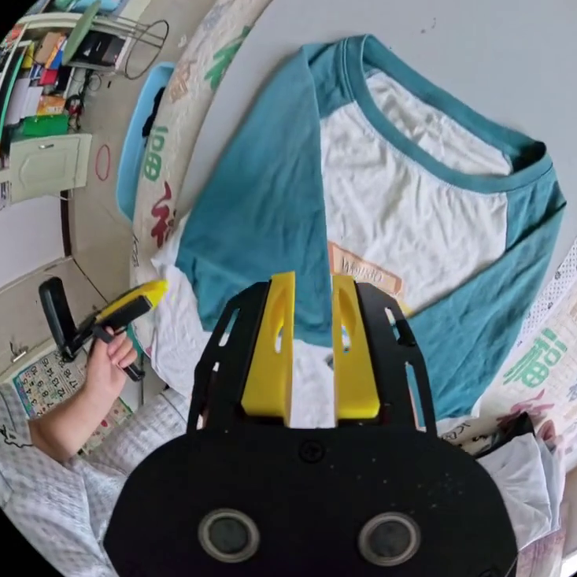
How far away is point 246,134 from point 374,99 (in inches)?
5.32

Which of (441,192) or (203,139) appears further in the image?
(203,139)

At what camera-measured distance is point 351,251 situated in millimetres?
219

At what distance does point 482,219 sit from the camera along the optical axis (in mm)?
152

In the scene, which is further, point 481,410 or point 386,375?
point 481,410

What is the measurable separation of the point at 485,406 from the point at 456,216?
1.048ft

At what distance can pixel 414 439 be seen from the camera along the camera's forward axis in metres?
0.043

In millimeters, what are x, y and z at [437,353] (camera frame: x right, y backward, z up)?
(179, -224, -82)

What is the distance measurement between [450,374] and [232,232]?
1.078ft

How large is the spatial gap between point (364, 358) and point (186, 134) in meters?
0.354

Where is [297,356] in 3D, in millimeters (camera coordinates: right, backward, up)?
(12, -303, -96)

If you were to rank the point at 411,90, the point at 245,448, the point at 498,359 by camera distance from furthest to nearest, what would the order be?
the point at 498,359
the point at 411,90
the point at 245,448

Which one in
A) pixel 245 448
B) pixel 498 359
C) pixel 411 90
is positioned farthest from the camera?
pixel 498 359

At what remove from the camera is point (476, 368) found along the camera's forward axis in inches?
8.13

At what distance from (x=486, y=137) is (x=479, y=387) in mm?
307

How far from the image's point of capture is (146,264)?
1.236 ft

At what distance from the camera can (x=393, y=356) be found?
0.229 ft

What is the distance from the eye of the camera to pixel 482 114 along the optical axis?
0.365ft

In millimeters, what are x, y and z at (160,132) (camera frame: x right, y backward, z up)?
(-214, -273, 244)

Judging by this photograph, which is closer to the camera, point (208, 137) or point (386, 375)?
point (386, 375)

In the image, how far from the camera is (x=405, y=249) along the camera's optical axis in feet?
0.646

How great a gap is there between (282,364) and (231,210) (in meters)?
0.215

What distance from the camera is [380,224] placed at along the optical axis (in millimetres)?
197
